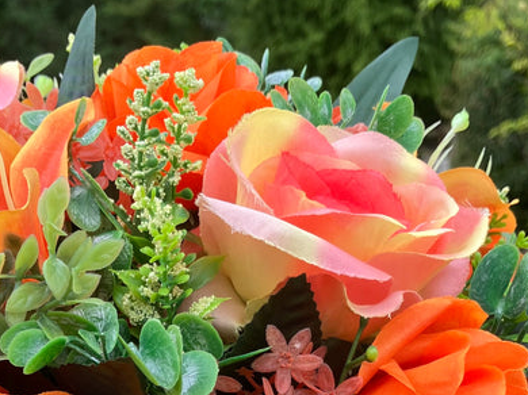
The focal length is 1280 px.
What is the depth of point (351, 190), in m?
0.469
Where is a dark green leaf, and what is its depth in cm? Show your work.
Position in the image: (80, 61)
Endpoints: (69, 102), (92, 6)
Apparent size = √((92 - 69)² + (102 - 6)²) = 99 px
Physical size ≈ 4.3 cm
Distance = focal length · physical size / apparent size = 1280 · 4.3 / 99 = 55.6 cm
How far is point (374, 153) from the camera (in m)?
0.495
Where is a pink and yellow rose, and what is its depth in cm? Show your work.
Position in the image: (333, 219)
Endpoints: (203, 179), (469, 260)
Apparent size = √((469 - 203)² + (260 - 179)²) = 278 px
Physical size ≈ 10.2 cm
Distance = focal length · physical size / apparent size = 1280 · 10.2 / 278 = 47.0 cm
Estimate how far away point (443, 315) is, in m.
0.470
